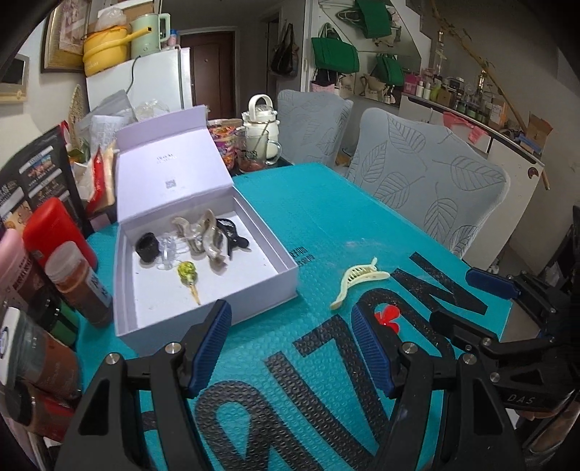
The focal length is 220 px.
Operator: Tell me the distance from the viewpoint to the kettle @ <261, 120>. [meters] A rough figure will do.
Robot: approximately 0.54 m
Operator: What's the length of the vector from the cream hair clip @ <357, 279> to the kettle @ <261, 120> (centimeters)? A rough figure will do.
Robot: approximately 50 cm
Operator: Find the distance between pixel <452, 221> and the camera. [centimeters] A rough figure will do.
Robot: approximately 42 cm
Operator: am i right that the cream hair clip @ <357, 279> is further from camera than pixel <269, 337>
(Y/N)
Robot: Y
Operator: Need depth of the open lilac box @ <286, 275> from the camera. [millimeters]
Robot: approximately 249 mm
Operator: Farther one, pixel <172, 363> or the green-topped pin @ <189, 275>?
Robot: the green-topped pin @ <189, 275>
